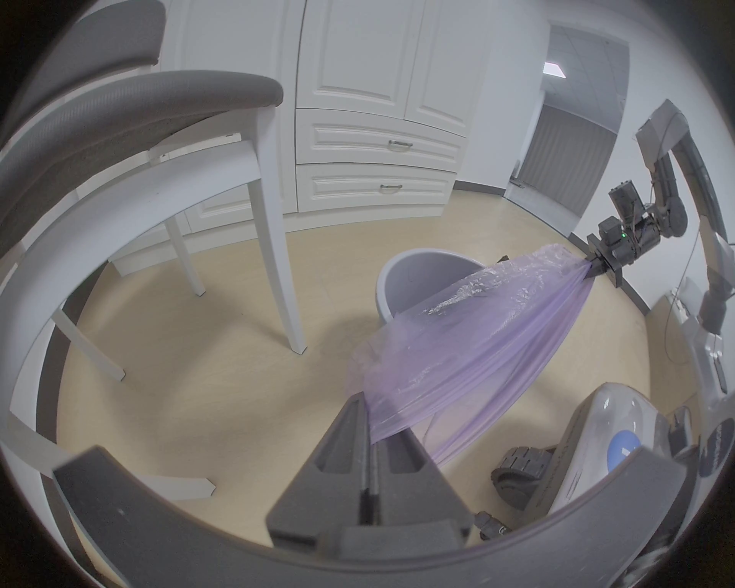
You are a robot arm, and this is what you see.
Query: Find the depth of the spot at [193, 222]. Round it.
Result: Around 52 cm.
Query: Is the spot at [252, 193] nearer to the camera than the spot at [206, 191], or the other way round?
Result: The spot at [206, 191].
Query: How much farther into the scene does the spot at [440, 135] lie than the spot at [301, 432]? Round it.
Result: Around 39 cm.
